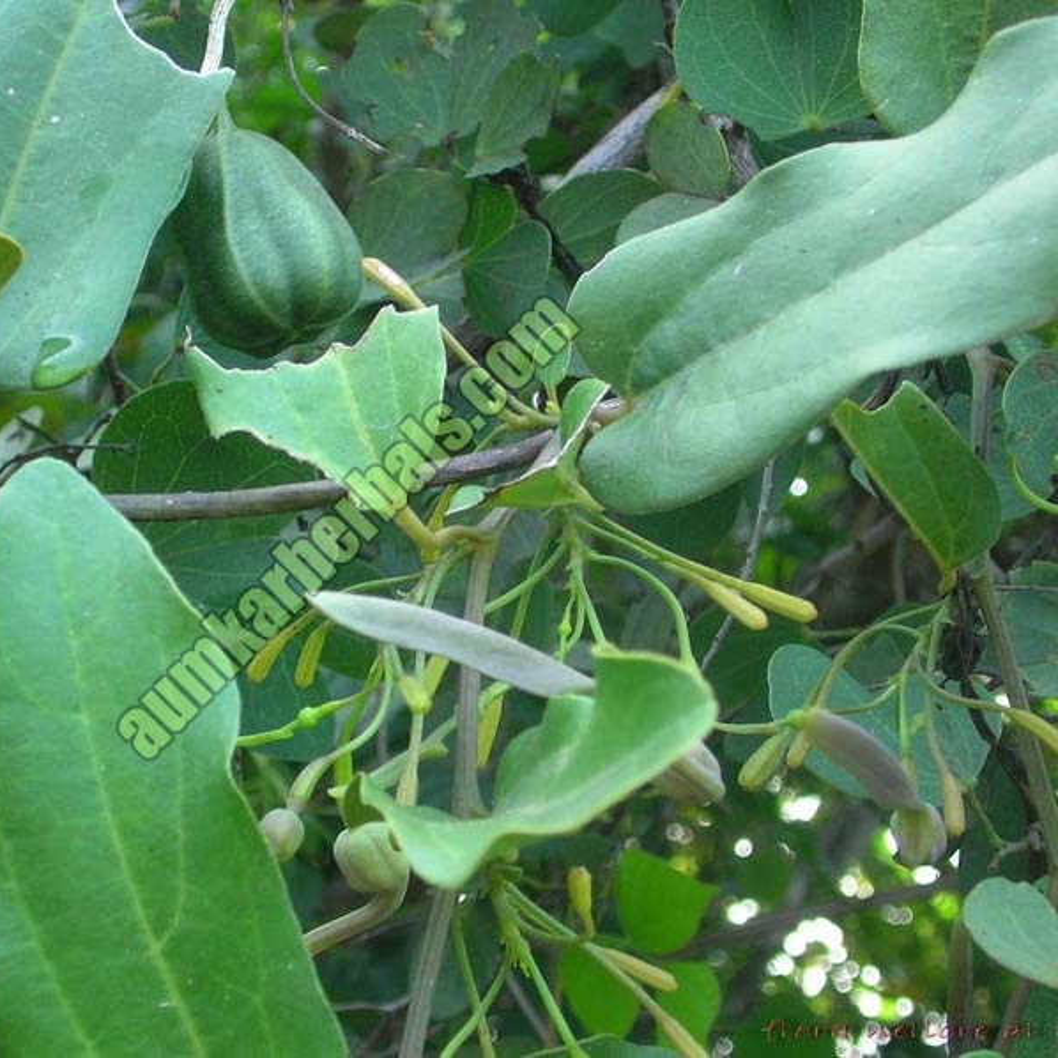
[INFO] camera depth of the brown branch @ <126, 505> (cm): 32.4
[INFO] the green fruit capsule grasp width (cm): 2.7
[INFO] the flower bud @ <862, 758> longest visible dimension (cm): 1.8
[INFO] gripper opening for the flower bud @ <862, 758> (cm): 0.6
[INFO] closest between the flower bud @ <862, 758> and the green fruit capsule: flower bud
